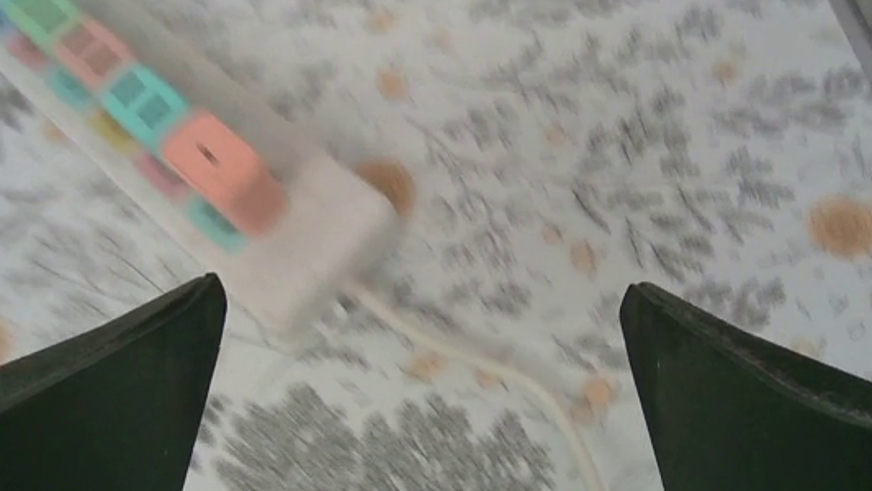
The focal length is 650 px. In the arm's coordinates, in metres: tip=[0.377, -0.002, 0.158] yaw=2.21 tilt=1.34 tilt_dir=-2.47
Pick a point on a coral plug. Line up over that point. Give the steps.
Coral plug: at (220, 162)
Going straight down, the gripper lands at: (468, 407)
Offset right in the image ≈ -0.093 m
Offset up in the image ≈ 0.084 m
Image right, in the arm's axes = (cos(yaw), sin(yaw)) = (cos(2.21), sin(2.21)) = (-0.597, 0.803)
Image up, in the arm's axes = (-sin(yaw), cos(yaw)) = (-0.803, -0.597)
Move = offset right * image right + offset up * image up = -0.093 * (-0.597, 0.803) + 0.084 * (-0.803, -0.597) = (-0.012, -0.125) m
Target = tip + move = (0.377, -0.002) + (-0.012, -0.125) = (0.365, -0.127) m
Distance to move = sqrt((-0.012)^2 + (-0.125)^2) = 0.126 m
Lined up before moving (within 0.02 m)? 0.126 >= 0.02, so no
